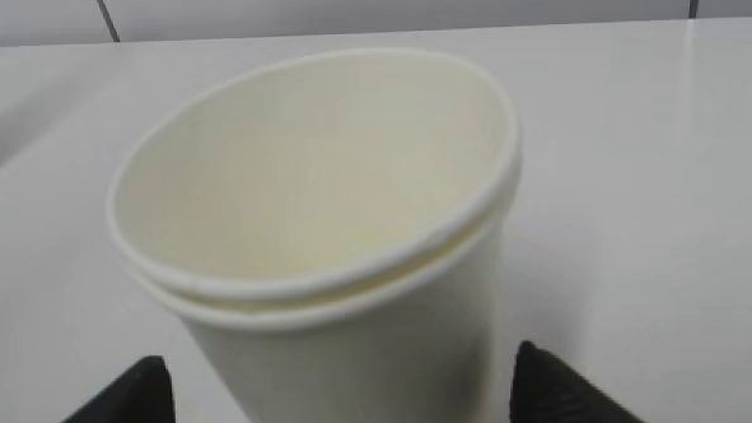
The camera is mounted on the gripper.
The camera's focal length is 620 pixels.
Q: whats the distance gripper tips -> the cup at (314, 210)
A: Measured at the fingertips, my distance to the cup at (314, 210) is 45 mm.
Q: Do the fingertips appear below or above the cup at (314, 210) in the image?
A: The fingertips appear below the cup at (314, 210) in the image.
